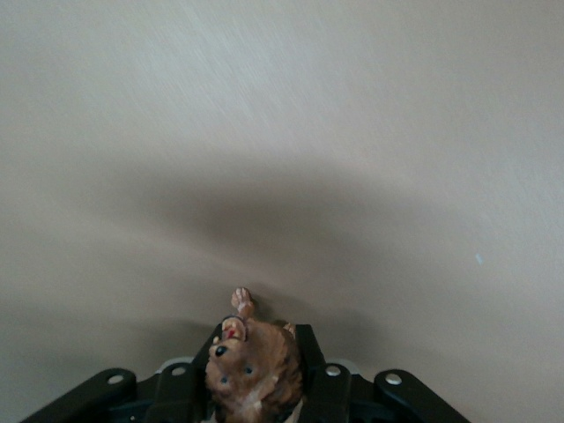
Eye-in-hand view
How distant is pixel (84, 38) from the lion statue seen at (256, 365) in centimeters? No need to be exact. 15
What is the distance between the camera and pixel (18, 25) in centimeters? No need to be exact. 14
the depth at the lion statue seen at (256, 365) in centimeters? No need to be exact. 11
